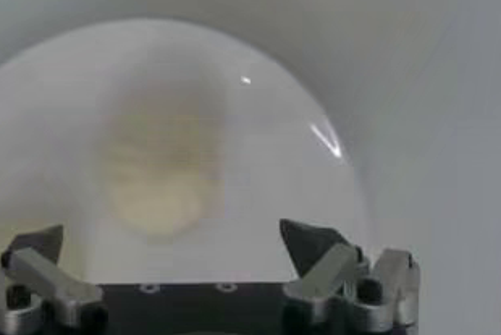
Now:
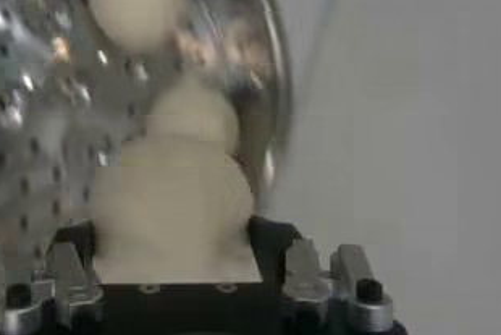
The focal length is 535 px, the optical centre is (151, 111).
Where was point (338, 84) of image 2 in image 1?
out of view
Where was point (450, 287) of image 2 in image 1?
out of view
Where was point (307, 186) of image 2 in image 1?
out of view
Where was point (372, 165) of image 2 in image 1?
out of view
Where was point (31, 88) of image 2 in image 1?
out of view
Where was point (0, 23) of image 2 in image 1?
out of view
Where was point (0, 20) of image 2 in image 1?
out of view
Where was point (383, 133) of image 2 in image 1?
out of view
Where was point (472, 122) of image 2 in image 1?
out of view
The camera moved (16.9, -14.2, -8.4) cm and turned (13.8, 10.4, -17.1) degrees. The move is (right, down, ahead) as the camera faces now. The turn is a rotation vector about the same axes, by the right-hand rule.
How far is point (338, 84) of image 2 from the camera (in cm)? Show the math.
In image 1: out of view, so can't triangulate
Depth: about 66.7 cm
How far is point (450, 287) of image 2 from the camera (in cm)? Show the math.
In image 1: out of view, so can't triangulate
Depth: about 43.0 cm
